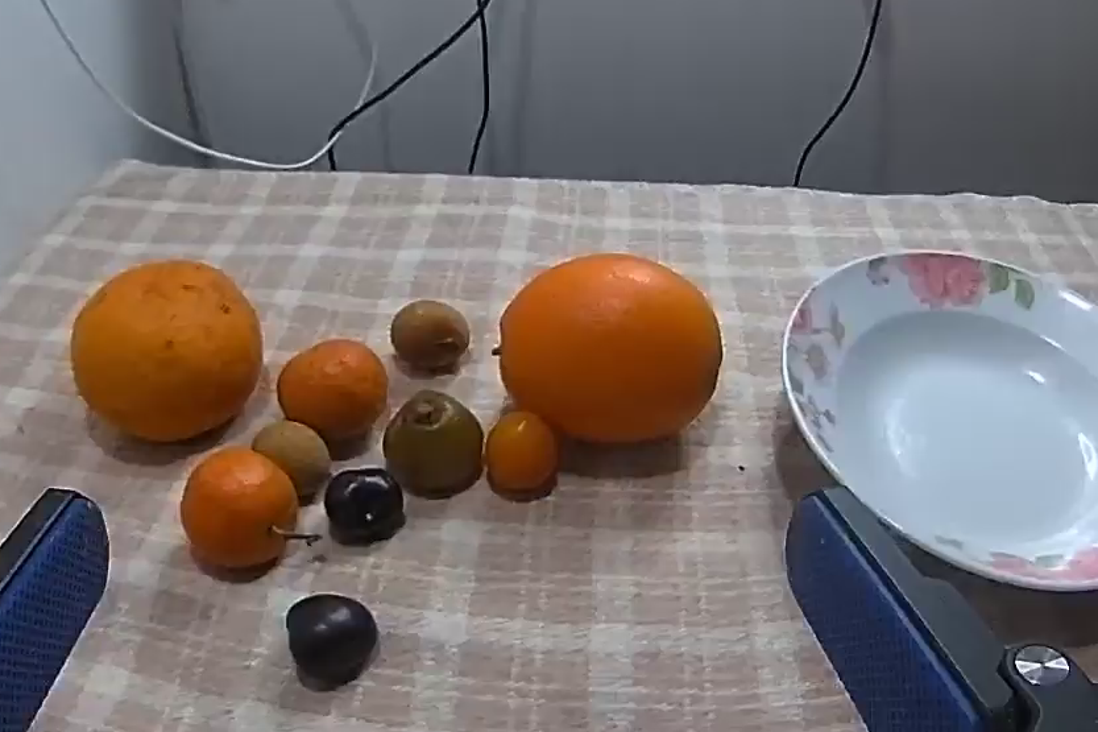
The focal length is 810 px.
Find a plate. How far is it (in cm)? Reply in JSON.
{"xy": [989, 409], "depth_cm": 26.9}
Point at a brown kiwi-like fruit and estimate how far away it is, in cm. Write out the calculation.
Pixel: (433, 439)
Edges: (433, 391), (433, 496)
Size in the image = 496 - 391 = 105 px
Actual size ≈ 3.6 cm
Depth = focal length × actual size / size in the image = 810 × 3.6 / 105 = 27.8 cm
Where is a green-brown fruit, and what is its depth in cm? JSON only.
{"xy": [293, 445], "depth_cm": 26.4}
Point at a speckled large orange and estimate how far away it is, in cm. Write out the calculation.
Pixel: (608, 343)
Edges: (500, 349), (721, 349)
Size in the image = 721 - 500 = 221 px
Actual size ≈ 7.4 cm
Depth = focal length × actual size / size in the image = 810 × 7.4 / 221 = 27.1 cm
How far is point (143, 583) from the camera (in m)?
0.231
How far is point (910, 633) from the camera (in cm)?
7.1
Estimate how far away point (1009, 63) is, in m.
0.505
